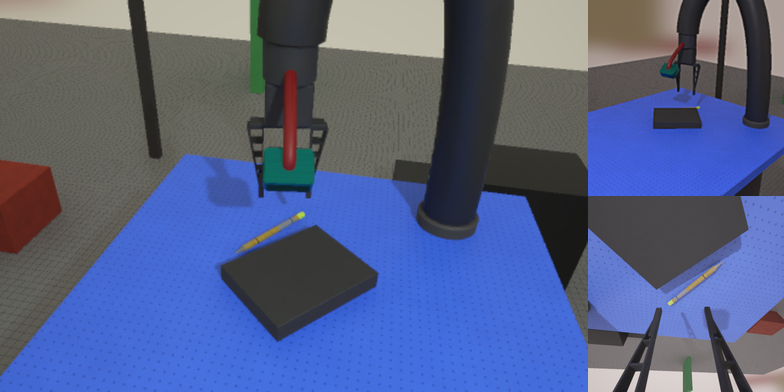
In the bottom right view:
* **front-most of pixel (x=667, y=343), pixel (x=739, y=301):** pixel (x=739, y=301)
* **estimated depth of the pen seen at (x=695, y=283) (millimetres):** 183
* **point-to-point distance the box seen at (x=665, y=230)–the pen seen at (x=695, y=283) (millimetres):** 96
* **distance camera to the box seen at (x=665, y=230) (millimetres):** 117
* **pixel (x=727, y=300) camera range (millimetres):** 224
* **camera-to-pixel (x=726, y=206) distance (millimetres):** 105
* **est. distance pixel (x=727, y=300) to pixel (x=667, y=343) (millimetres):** 2414
